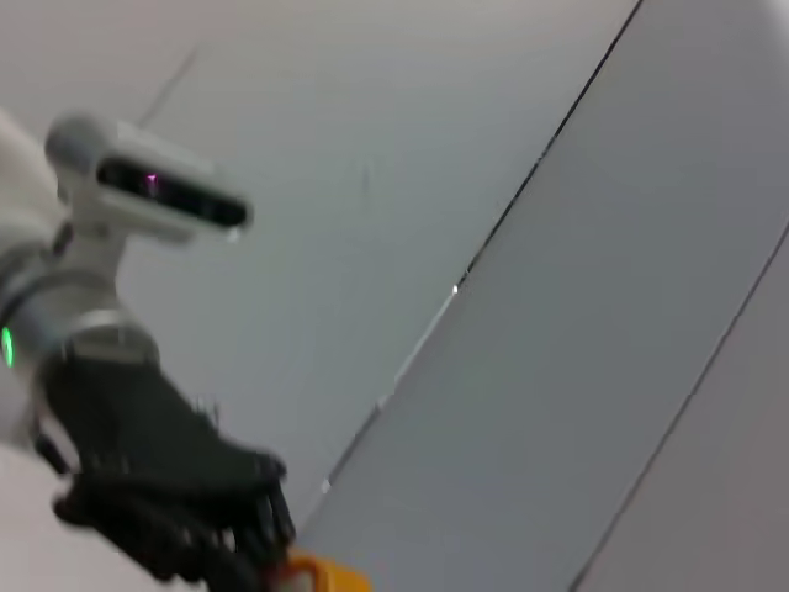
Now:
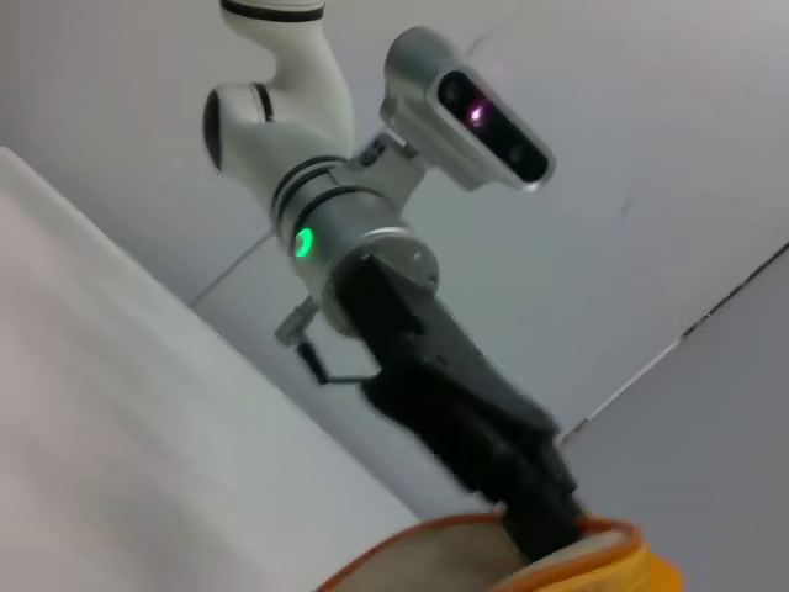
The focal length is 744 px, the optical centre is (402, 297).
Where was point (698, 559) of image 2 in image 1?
[506, 503]
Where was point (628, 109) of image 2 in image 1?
[343, 116]
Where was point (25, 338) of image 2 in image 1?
out of view
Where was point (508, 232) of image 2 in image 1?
[266, 256]
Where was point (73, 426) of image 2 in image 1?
out of view
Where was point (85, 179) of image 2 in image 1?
out of view
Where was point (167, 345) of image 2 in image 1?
out of view
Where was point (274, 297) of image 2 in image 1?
hidden
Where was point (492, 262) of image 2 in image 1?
[259, 287]
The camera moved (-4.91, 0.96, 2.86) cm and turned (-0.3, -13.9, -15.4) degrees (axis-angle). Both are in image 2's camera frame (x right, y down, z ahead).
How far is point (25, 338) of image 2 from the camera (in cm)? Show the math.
Same point in image 1: out of view, so can't triangulate
Depth by eye ~ 48.1 cm
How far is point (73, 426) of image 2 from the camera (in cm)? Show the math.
Same point in image 1: out of view, so can't triangulate
Depth by eye ~ 45.2 cm
